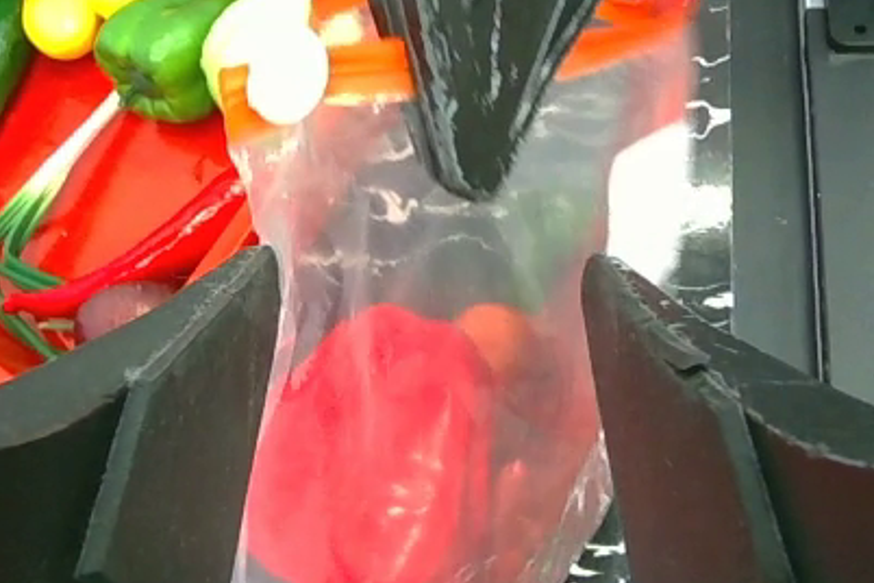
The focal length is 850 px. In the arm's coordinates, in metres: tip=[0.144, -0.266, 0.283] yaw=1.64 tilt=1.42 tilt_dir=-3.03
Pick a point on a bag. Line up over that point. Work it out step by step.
Bag: pixel (466, 331)
Spot straight below the gripper: (477, 353)
Offset right in the picture ~ -0.003 m
Offset up in the picture ~ 0.004 m
Picture right, in the arm's axes = (cos(yaw), sin(yaw)) = (cos(1.64), sin(1.64)) = (-0.069, 0.998)
Picture up, in the arm's axes = (-sin(yaw), cos(yaw)) = (-0.998, -0.069)
Move = offset right * picture right + offset up * picture up = -0.003 * (-0.069, 0.998) + 0.004 * (-0.998, -0.069) = (-0.004, -0.003) m
New position = tip + move = (0.144, -0.266) + (-0.004, -0.003) = (0.140, -0.269) m
Length of the move = sqrt((-0.004)**2 + (-0.003)**2) = 0.005 m
Lined up already (within 0.02 m)? 0.005 < 0.02, so yes
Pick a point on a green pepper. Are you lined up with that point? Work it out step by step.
Green pepper: pixel (151, 38)
Spot straight below the gripper: (477, 353)
Offset right in the picture ~ -0.219 m
Offset up in the picture ~ 0.254 m
Picture right, in the arm's axes = (cos(yaw), sin(yaw)) = (cos(1.64), sin(1.64)) = (-0.069, 0.998)
Picture up, in the arm's axes = (-sin(yaw), cos(yaw)) = (-0.998, -0.069)
Move = offset right * picture right + offset up * picture up = -0.219 * (-0.069, 0.998) + 0.254 * (-0.998, -0.069) = (-0.238, -0.236) m
New position = tip + move = (0.144, -0.266) + (-0.238, -0.236) = (-0.094, -0.502) m
Length of the move = sqrt((-0.238)**2 + (-0.236)**2) = 0.335 m
Lined up (within 0.02 m)? 0.335 >= 0.02, so no
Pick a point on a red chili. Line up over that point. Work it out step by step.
Red chili: pixel (170, 251)
Spot straight below the gripper: (477, 353)
Offset right in the picture ~ -0.208 m
Offset up in the picture ~ 0.139 m
Picture right, in the arm's axes = (cos(yaw), sin(yaw)) = (cos(1.64), sin(1.64)) = (-0.069, 0.998)
Picture up, in the arm's axes = (-sin(yaw), cos(yaw)) = (-0.998, -0.069)
Move = offset right * picture right + offset up * picture up = -0.208 * (-0.069, 0.998) + 0.139 * (-0.998, -0.069) = (-0.124, -0.217) m
New position = tip + move = (0.144, -0.266) + (-0.124, -0.217) = (0.020, -0.483) m
Length of the move = sqrt((-0.124)**2 + (-0.217)**2) = 0.250 m
Lined up already (within 0.02 m)? 0.250 >= 0.02, so no
